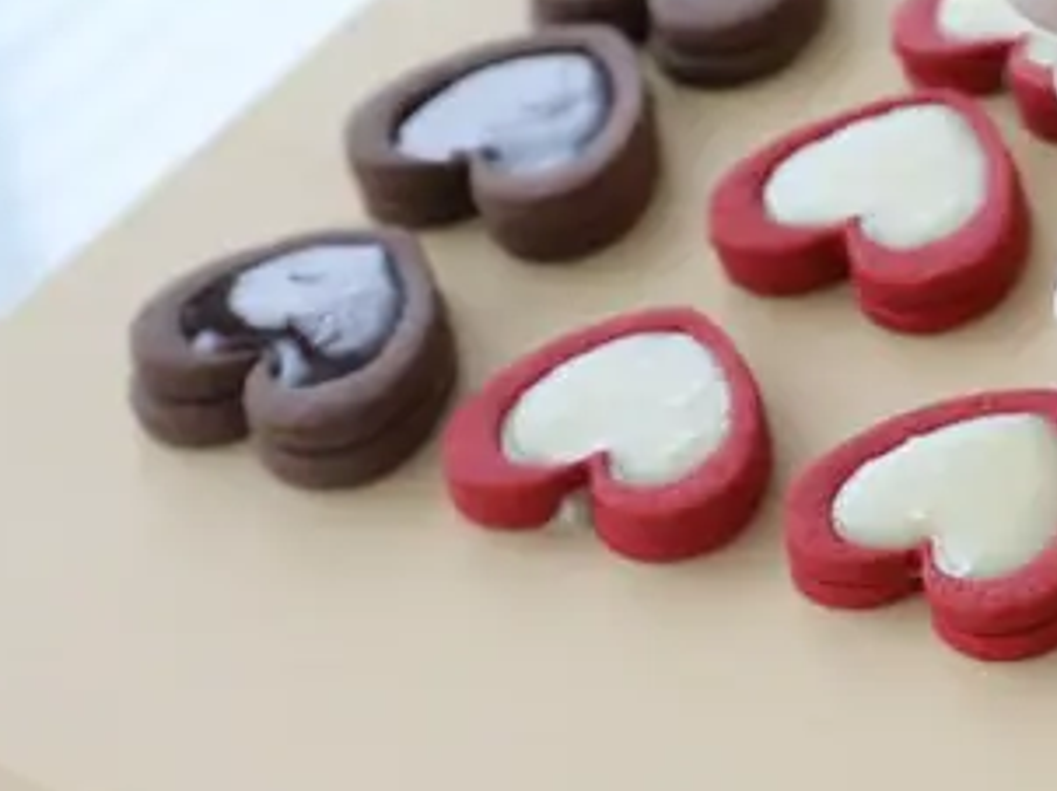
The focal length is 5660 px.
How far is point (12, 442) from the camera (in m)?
0.97
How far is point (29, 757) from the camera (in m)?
0.91
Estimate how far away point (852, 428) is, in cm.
93.5
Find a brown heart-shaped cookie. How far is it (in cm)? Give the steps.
Position in the image: (299, 355)
Opposite edges: (131, 369), (456, 344)
Size in the image = √((456 − 131)² + (369 − 344)²) = 326 px
Physical size ≈ 5.5 cm
Depth = focal length × physical size / size in the image = 5660 × 5.5 / 326 = 95.5 cm
